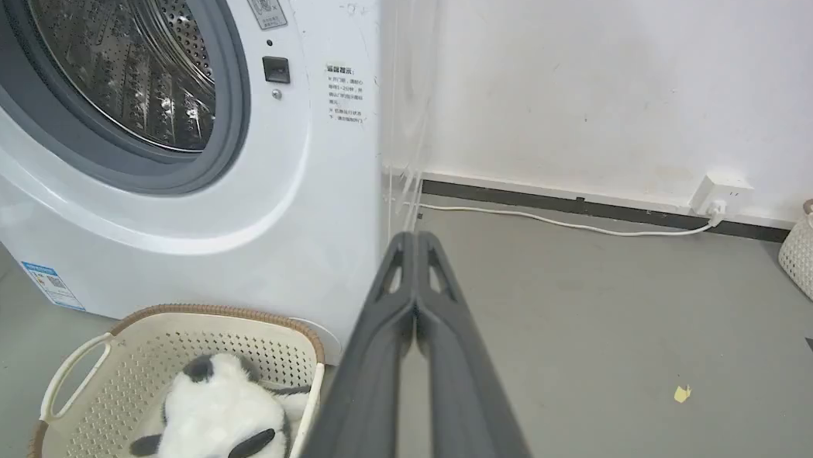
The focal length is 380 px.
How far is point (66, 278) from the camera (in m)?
0.590
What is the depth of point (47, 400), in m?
0.406
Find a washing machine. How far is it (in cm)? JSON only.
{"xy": [178, 87], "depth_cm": 62.5}
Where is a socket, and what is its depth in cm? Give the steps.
Location: (722, 186)
Endpoints: (697, 190), (747, 202)
Apparent size = √((747 − 697)² + (202 − 190)²) = 51 px
Physical size ≈ 11.1 cm
Distance from the camera = focal length × physical size ÷ apparent size = 380 × 11.1 ÷ 51 = 82.7 cm
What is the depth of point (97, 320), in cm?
67.7
